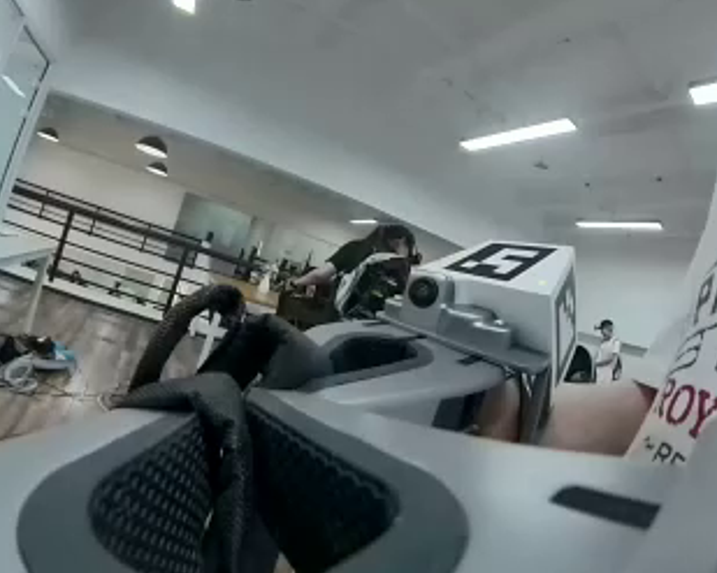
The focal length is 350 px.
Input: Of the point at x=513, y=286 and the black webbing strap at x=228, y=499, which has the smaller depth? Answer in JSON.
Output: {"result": "black webbing strap at x=228, y=499"}
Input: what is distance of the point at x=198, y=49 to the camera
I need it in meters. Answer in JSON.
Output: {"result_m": 2.73}
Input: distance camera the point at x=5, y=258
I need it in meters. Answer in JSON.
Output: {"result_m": 0.97}
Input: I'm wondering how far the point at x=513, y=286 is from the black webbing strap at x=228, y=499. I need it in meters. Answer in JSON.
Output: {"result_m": 0.17}
